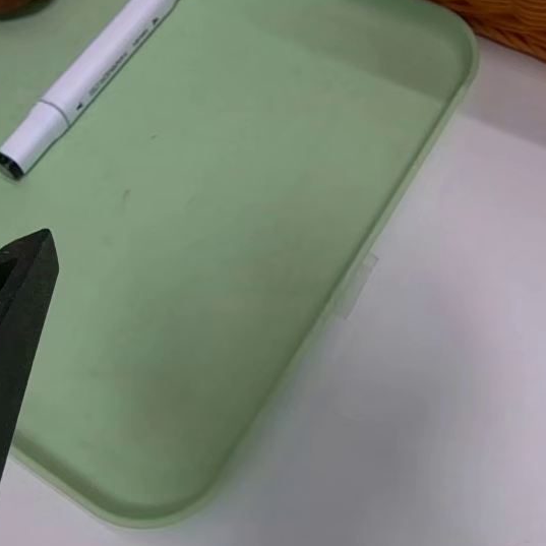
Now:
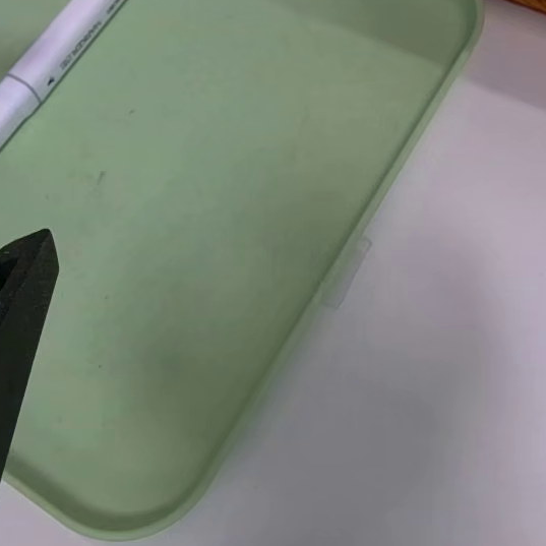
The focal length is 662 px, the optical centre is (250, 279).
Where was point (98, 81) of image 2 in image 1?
[123, 108]
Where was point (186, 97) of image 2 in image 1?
[205, 124]
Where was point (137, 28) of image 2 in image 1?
[160, 61]
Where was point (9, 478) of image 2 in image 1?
[35, 468]
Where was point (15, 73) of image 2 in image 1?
[47, 99]
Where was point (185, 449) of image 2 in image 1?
[202, 446]
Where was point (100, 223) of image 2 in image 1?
[124, 237]
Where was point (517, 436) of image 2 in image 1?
[510, 437]
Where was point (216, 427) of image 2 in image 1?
[231, 426]
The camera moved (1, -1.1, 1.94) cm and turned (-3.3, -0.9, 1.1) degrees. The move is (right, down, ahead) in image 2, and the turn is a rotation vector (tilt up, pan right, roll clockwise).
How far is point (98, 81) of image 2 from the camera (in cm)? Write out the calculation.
Match in image 1: (123, 108)
Lens distortion: small
Without the rotation = (123, 108) rotated by (3.3, 0.9, -1.1) degrees = (128, 70)
Disparity in x = 128 - 98 = 30 px
Pixels from centre = 128 - 250 = -122 px
Depth = (focal length · move right - pixels from centre · move ahead) / disparity = (662 · 1 - (-122) · 1.94) / 30 = (662 - (-236.68)) / 30 = 898.68 / 30 = 30.0 cm
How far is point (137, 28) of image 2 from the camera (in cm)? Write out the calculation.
Match in image 1: (160, 61)
Lens distortion: small
Without the rotation = (160, 61) rotated by (3.3, 0.9, -1.1) degrees = (164, 20)
Disparity in x = 164 - 137 = 27 px
Pixels from centre = 164 - 250 = -86 px
Depth = (focal length · move right - pixels from centre · move ahead) / disparity = (662 · 1 - (-86) · 1.94) / 27 = (662 - (-166.84)) / 27 = 828.84 / 27 = 30.7 cm
